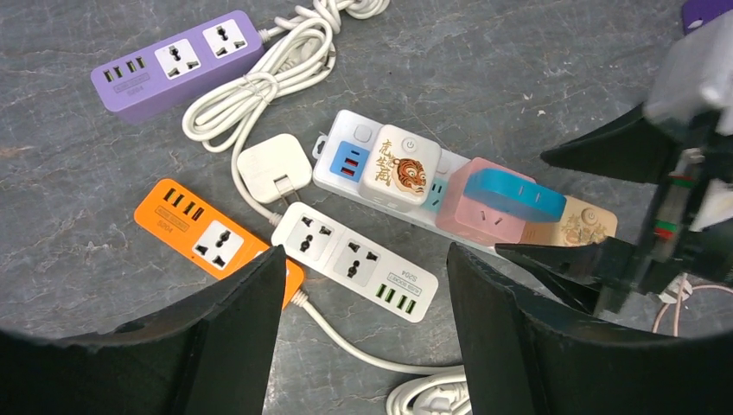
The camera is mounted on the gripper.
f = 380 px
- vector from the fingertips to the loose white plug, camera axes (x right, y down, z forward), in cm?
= (-9.5, -5.8, 21.7)
